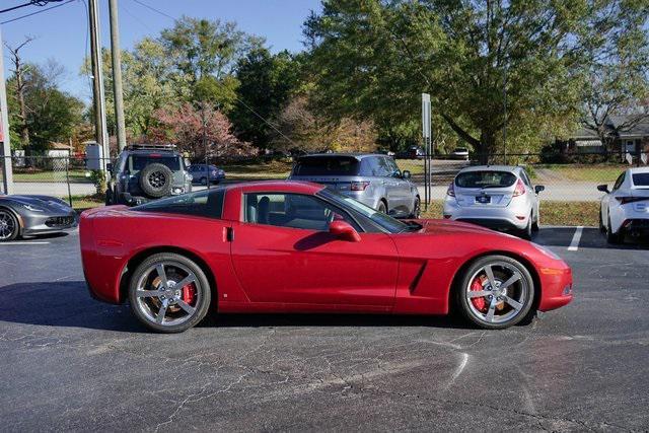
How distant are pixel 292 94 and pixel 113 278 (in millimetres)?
49906

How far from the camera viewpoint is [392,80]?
26.3 metres

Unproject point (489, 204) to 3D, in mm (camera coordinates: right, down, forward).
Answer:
(2953, -218, 10477)

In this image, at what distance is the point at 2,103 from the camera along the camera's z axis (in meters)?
17.0

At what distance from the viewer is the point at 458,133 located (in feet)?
103

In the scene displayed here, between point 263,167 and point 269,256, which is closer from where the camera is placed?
point 269,256

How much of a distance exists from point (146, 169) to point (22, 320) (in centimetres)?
886

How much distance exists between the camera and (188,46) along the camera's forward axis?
59.6 m

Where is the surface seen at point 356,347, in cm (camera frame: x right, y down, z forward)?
(26, 106, 472)

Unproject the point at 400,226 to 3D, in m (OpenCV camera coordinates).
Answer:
(0.69, 0.09, 5.37)

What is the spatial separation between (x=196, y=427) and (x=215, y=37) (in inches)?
2419

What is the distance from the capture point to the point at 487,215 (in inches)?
412

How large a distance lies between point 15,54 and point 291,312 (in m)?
67.9

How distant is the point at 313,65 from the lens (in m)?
31.7

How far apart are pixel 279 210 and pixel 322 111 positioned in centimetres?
2971

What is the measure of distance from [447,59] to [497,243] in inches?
828

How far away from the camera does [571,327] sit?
5230 mm

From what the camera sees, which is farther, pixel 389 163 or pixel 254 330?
pixel 389 163

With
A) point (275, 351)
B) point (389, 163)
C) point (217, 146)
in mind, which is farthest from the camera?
point (217, 146)

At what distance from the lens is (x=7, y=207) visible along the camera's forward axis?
10.8 m

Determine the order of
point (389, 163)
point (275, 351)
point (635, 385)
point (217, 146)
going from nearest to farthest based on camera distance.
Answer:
point (635, 385) → point (275, 351) → point (389, 163) → point (217, 146)

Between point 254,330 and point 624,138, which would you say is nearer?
point 254,330

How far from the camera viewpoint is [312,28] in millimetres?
34375
